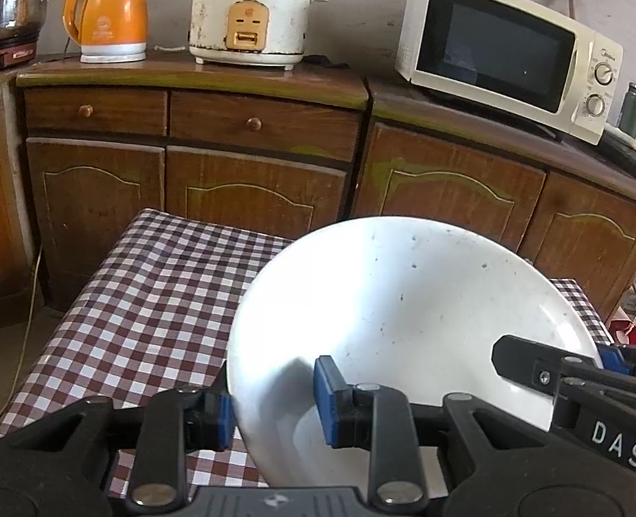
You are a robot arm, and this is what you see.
**I'd like the distance from the camera to the big white bowl @ (403,318). In cm, please. Format: JSON**
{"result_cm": 19.2}

**what depth is the spot at (112,358) at
In cm, please. Format: JSON**
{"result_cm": 42.9}

**Depth reading at the spot at (265,224) in cm? Format: JSON**
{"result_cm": 86.1}

**What's the camera's distance to the spot at (498,325) in cm? Format: JSON**
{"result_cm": 17.9}

